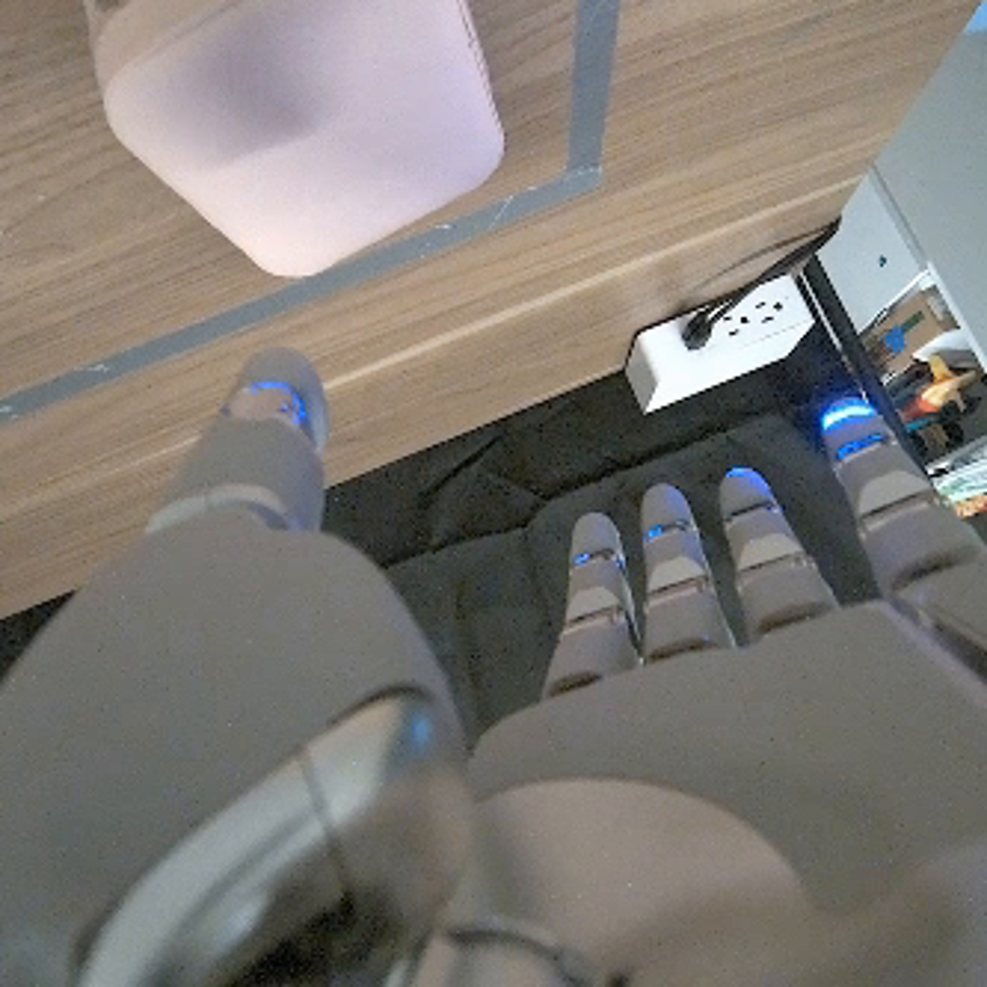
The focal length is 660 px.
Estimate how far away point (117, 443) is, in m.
0.392
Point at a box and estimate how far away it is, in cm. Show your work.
Pixel: (306, 81)
Edges: (108, 115), (473, 37)
Apparent span = √((473 - 108)² + (115 - 37)²) = 373 px
Real span ≈ 9.7 cm
Depth = focal length · real span / apparent span = 660 · 9.7 / 373 = 17.2 cm
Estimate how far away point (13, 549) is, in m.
0.462
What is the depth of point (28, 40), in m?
0.187
